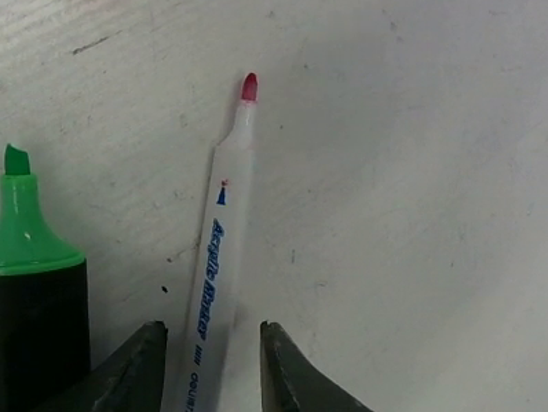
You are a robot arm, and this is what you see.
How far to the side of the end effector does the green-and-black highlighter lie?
4.2 centimetres to the left
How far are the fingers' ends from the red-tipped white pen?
1.1 centimetres
